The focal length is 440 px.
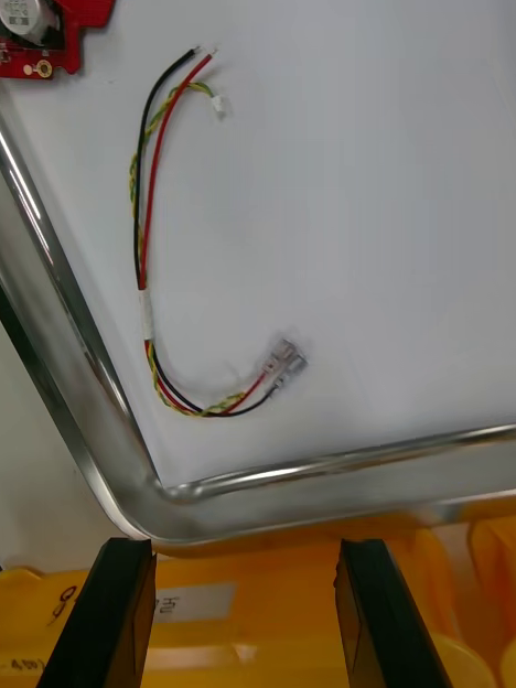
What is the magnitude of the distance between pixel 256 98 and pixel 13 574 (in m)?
0.326

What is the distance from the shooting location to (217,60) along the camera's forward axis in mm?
160

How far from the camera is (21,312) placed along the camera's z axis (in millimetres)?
185

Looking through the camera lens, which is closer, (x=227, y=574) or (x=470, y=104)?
(x=470, y=104)

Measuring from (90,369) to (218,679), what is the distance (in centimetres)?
14.6

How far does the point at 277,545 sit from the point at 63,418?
11.4 cm

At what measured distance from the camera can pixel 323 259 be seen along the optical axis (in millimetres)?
178

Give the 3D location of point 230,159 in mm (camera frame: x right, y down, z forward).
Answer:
(-11, -73, 171)

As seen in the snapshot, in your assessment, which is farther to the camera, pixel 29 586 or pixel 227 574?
pixel 29 586

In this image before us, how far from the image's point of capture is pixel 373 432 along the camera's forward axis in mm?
200

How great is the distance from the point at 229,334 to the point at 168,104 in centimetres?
9.7

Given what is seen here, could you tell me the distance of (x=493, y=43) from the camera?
0.143 metres

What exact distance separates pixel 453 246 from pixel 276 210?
0.229 feet

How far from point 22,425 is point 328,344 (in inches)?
7.17

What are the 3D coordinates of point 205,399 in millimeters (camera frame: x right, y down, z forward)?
(-25, 27, 211)

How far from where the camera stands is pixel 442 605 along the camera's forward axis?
18.5cm

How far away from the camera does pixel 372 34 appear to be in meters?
0.149

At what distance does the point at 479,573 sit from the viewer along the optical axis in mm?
212

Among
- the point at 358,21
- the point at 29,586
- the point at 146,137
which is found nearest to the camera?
the point at 358,21

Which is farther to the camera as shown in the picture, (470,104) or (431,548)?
(431,548)

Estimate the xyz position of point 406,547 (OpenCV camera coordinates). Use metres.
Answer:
(0.070, 0.097, 0.208)

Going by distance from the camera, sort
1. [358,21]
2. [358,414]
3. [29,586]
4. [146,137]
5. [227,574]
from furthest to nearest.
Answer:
[29,586] > [227,574] > [358,414] > [146,137] > [358,21]

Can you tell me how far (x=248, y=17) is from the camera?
6.06 inches
